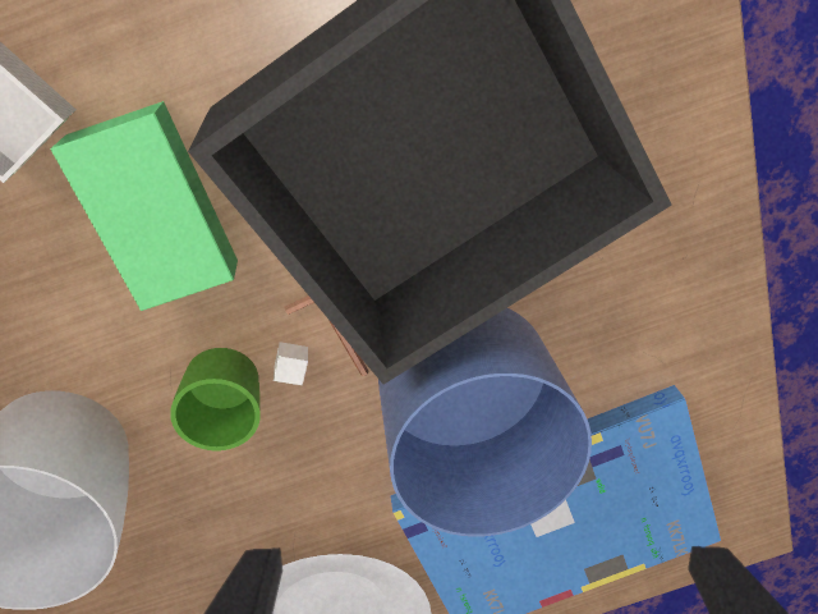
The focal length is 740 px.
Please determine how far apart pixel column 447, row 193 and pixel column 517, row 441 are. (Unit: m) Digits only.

0.199

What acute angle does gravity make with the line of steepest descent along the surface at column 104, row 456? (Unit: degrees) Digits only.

7

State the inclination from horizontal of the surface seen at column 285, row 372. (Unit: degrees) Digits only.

0

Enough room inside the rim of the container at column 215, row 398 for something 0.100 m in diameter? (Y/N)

N

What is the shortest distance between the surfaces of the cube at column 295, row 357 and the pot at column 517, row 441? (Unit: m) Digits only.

0.053

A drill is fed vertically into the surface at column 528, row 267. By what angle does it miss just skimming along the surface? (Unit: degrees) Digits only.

0

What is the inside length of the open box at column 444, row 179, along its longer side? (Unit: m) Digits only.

0.172

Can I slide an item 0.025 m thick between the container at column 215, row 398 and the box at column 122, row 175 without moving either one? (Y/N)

Y

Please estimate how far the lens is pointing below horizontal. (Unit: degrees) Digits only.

62

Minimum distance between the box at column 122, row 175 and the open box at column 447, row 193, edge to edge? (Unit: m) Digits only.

0.023

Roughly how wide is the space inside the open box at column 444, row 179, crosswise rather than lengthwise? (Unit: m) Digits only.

0.152

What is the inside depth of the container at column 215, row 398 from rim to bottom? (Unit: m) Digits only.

0.040

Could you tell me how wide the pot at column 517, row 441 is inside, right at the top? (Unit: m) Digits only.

0.123

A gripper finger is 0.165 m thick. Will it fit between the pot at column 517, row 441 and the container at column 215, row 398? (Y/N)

N

